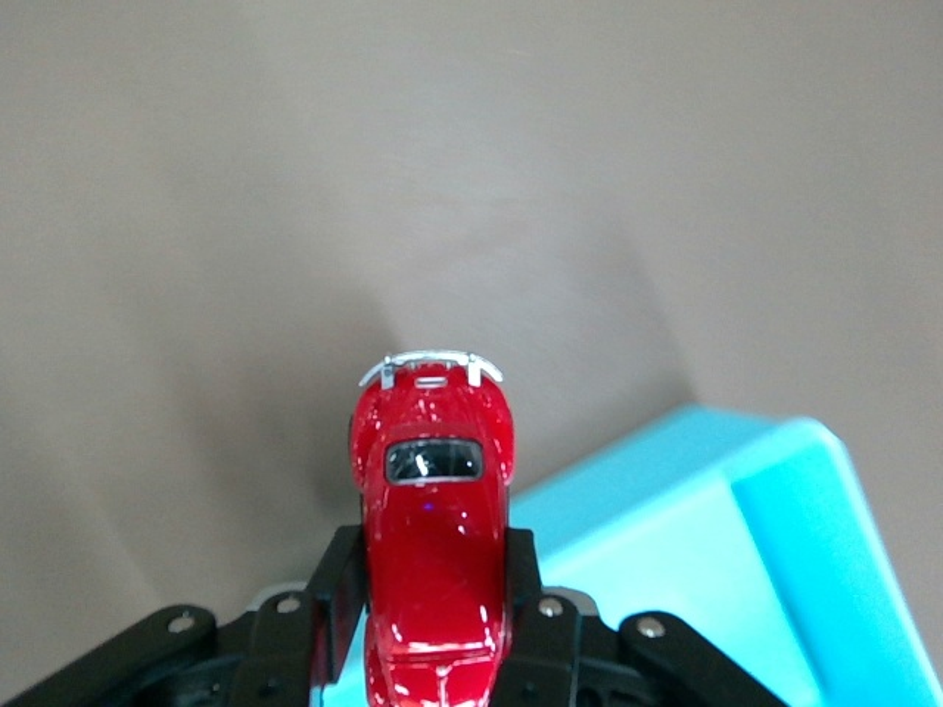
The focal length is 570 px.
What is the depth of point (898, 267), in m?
0.345
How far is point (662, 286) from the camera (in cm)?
33.0
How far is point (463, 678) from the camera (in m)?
0.131
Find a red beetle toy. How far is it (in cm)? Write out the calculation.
Location: (430, 426)
Opposite edges: (364, 528), (506, 528)
Apparent span = 506 - 364 = 142 px
Real span ≈ 3.4 cm
Distance = focal length × real span / apparent span = 570 × 3.4 / 142 = 13.6 cm
